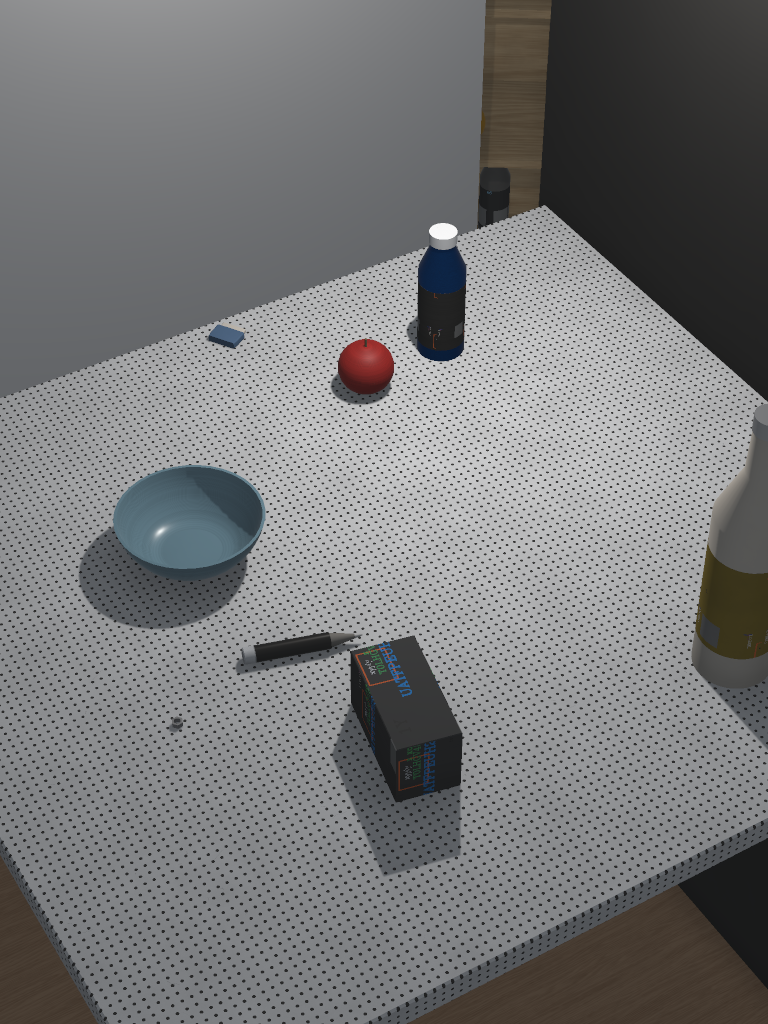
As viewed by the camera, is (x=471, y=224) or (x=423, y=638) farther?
(x=471, y=224)

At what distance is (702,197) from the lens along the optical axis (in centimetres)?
224.1

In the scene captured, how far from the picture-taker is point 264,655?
6.500 ft

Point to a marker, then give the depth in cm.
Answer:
[294, 646], 198.6 cm

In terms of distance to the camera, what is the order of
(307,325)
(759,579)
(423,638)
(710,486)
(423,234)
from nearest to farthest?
(759,579), (423,638), (710,486), (307,325), (423,234)

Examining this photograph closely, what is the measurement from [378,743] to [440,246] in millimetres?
600

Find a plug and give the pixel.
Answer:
(227, 335)

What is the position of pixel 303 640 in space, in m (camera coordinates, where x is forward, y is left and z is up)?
(1.989, 0.076, -0.121)

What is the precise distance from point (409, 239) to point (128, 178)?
0.44 meters

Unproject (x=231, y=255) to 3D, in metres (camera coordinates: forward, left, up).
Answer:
(2.559, 0.184, 0.310)

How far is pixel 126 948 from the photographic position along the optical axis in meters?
1.75

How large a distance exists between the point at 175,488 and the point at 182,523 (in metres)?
0.04

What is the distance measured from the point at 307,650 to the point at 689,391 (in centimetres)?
56.0

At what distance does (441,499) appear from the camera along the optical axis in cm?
215.7

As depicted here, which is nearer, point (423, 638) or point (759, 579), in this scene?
point (759, 579)

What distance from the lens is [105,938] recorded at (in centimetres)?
176.2

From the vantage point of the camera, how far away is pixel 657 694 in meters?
1.96

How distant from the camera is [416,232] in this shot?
8.858ft

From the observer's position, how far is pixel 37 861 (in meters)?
1.82
